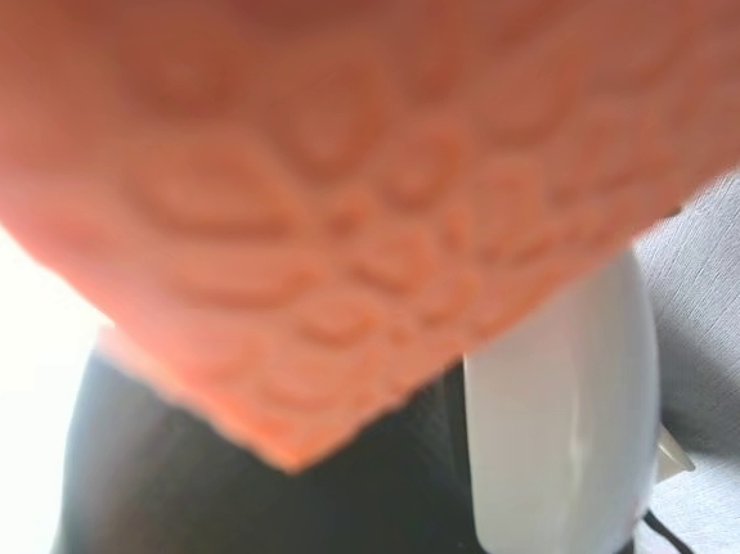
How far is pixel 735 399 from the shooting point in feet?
0.438

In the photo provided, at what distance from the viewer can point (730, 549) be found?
17.9 centimetres

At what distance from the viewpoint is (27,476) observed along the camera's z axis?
472 mm

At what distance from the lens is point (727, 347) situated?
0.127 meters

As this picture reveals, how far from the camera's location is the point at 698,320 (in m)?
0.133

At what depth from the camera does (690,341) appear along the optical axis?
0.458 feet

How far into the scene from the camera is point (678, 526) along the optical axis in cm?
21.5

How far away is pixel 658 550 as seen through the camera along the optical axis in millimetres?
257

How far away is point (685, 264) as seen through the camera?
12.8 cm

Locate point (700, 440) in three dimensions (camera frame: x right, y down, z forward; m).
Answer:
(0.138, 0.068, 0.160)
